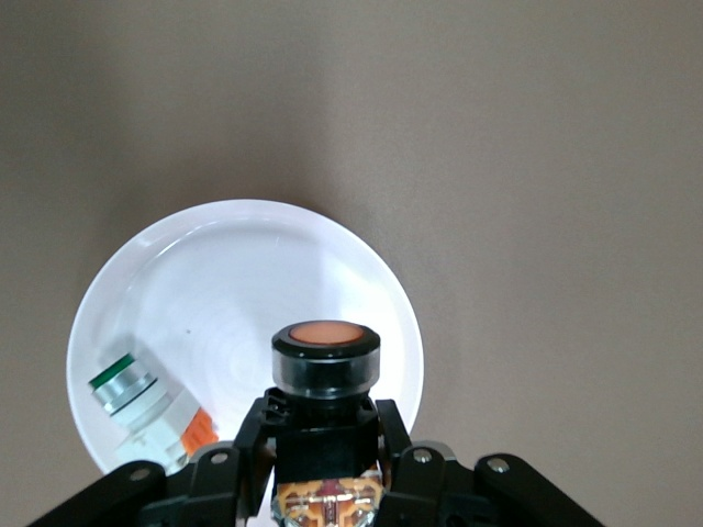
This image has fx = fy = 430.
The cap seen at (325,334) is at a depth of 14 centimeters.
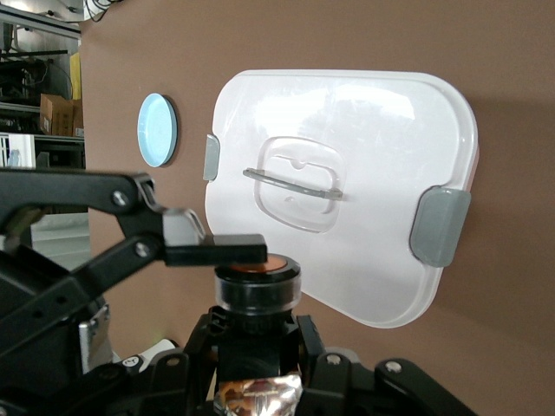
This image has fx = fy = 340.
The orange switch seen at (257,290) is at a depth of 12 centimeters.
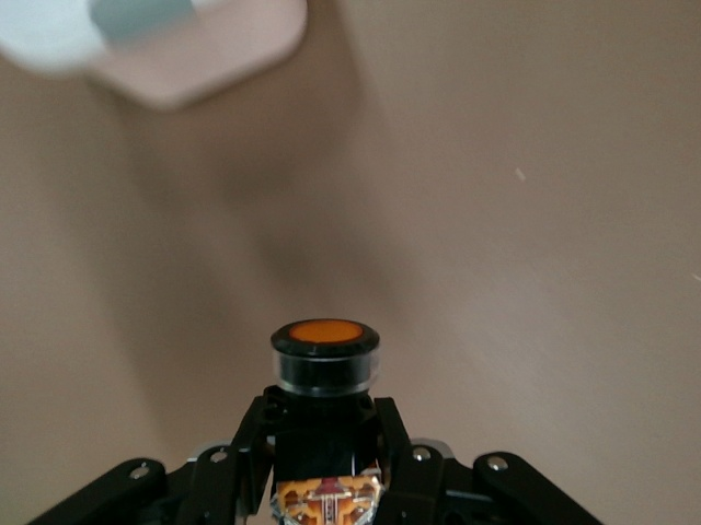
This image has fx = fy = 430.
The spot at (562,36) is at a depth of 37 centimeters.
